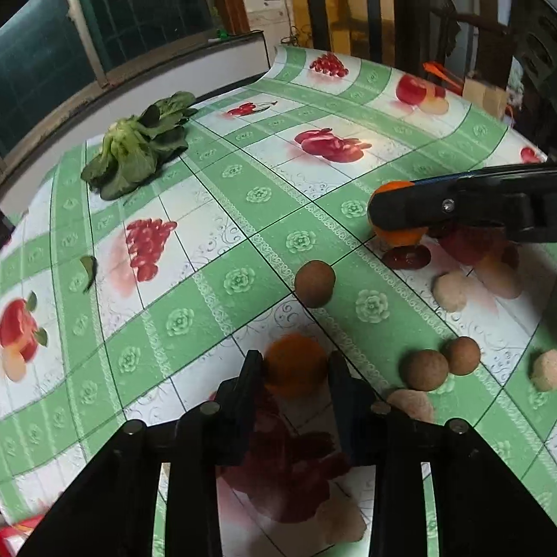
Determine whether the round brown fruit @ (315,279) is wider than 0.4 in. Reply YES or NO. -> YES
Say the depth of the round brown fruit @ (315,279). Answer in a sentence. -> Seen from the camera, the round brown fruit @ (315,279) lies at a depth of 13.9 cm.
